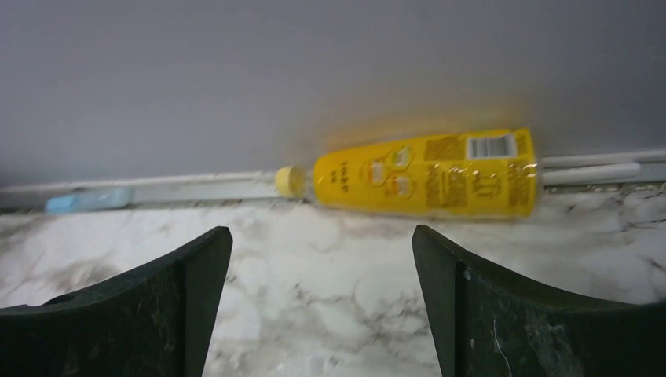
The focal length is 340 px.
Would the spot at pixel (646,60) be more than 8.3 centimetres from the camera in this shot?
yes
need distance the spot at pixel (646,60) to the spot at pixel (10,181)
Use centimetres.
about 66.2 centimetres
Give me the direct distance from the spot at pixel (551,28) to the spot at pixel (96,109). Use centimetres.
about 33.1 centimetres
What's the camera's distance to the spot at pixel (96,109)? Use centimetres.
about 28.1 centimetres
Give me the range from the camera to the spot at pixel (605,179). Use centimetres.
about 27.7 centimetres
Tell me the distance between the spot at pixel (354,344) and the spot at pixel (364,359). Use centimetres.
about 1.3 centimetres
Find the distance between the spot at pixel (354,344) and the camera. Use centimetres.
about 27.6 centimetres
